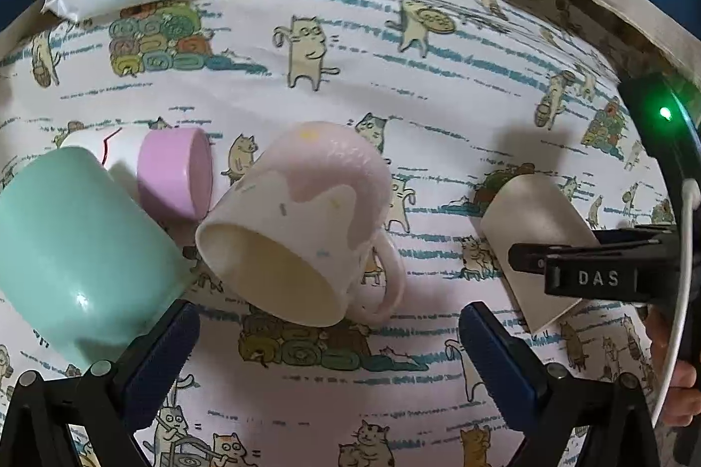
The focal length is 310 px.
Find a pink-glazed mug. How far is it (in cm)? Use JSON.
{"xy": [291, 237], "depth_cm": 11.7}
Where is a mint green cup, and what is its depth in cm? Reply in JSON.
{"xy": [76, 255], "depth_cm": 9.2}
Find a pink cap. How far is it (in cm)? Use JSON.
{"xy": [173, 171], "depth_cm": 16.8}
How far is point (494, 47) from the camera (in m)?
0.165
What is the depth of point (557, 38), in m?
0.222
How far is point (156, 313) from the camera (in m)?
0.108
